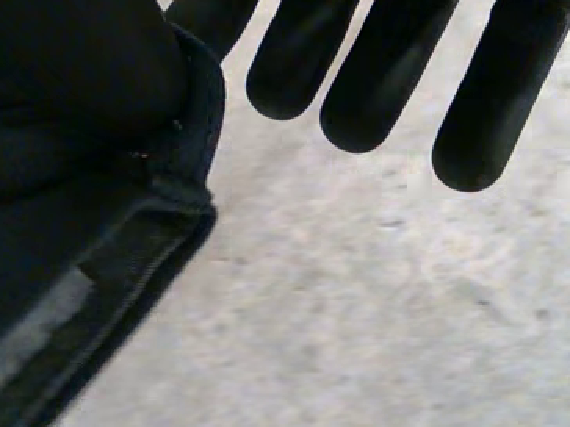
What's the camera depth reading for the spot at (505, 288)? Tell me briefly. About 27.3 in.
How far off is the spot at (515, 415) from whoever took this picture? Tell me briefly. About 26.1 in from the camera.
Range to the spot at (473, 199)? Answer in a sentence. The depth is 28.3 in.
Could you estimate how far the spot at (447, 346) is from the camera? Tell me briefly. About 27.0 in.
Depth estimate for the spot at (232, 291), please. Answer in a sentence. It's about 28.3 in away.
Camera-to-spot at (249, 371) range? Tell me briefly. Roughly 27.5 in.
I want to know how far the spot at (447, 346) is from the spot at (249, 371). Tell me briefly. 8.6 in
